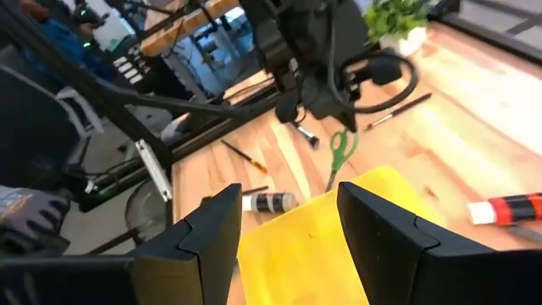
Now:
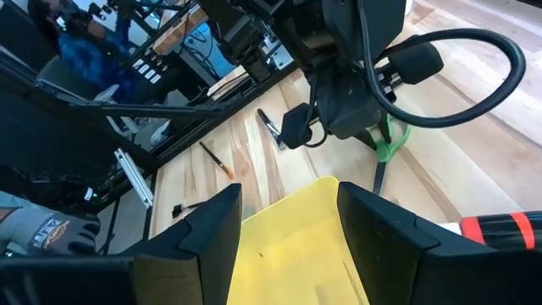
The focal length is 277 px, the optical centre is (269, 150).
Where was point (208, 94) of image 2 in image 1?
[224, 97]
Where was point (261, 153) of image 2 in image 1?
[294, 152]
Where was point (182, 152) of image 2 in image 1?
[201, 148]
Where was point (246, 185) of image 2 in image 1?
[283, 179]
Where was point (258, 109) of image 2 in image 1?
hidden
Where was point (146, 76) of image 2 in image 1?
[126, 76]
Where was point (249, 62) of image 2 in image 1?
[281, 72]
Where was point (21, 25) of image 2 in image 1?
out of view
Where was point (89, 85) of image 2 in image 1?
[55, 76]
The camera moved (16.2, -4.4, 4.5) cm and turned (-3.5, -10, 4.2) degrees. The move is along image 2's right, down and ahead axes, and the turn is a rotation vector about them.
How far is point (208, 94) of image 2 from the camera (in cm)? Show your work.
Same point in image 1: (224, 97)
Lens distortion: small
With the camera's turn undone = (224, 97) rotated by (3.5, 10, -4.2) degrees = (268, 82)
Disparity in x = 268 − 208 = 60 px
Pixels from centre = 268 − 269 = -1 px
Depth = (focal length × move right − pixels from centre × move ahead) / disparity = (277 × 16.2 − (-1) × 4.5) / 60 = (4487.4 − (-4.5)) / 60 = 4491.9 / 60 = 74.9 cm
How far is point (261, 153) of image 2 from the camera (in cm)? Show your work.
Same point in image 1: (294, 152)
Lens distortion: small
With the camera's turn undone = (294, 152) rotated by (3.5, 10, -4.2) degrees = (344, 131)
Disparity in x = 344 − 261 = 83 px
Pixels from centre = 344 − 269 = 75 px
Depth = (focal length × move right − pixels from centre × move ahead) / disparity = (277 × 16.2 − 75 × 4.5) / 83 = (4487.4 − 337.5) / 83 = 4149.9 / 83 = 50.0 cm
